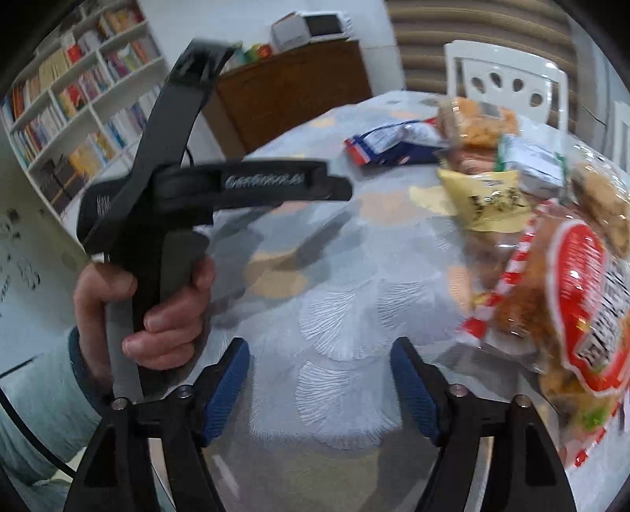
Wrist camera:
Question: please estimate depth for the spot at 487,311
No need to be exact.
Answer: 9 cm.

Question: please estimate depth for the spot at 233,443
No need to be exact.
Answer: 10 cm.

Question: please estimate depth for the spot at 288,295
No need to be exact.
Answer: 15 cm.

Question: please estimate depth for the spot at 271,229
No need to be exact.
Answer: 19 cm.

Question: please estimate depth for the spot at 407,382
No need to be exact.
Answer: 9 cm.

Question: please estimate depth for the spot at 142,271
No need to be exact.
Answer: 11 cm.

